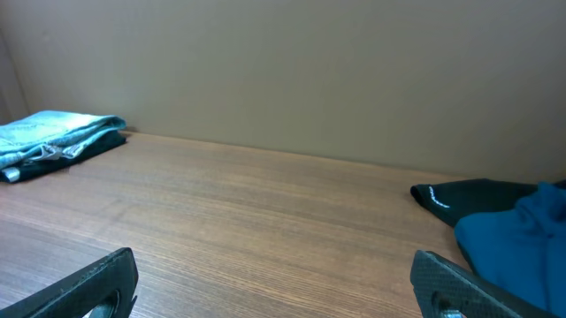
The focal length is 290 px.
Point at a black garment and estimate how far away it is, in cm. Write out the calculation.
Pixel: (456, 199)
Endpoints: (422, 207), (522, 197)
Size in pixels = √((522 - 422)² + (207 - 197)²) = 100 px
Actual size ≈ 17.3 cm
Distance from the camera = focal length × actual size / size in pixels = 290 × 17.3 / 100 = 50.2 cm
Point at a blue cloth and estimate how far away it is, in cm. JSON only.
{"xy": [511, 241], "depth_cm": 36.5}
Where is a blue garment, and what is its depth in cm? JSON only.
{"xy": [51, 135], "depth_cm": 64.0}
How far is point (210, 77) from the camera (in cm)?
64.5
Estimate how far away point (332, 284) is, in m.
0.324
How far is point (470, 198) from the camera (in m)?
0.470
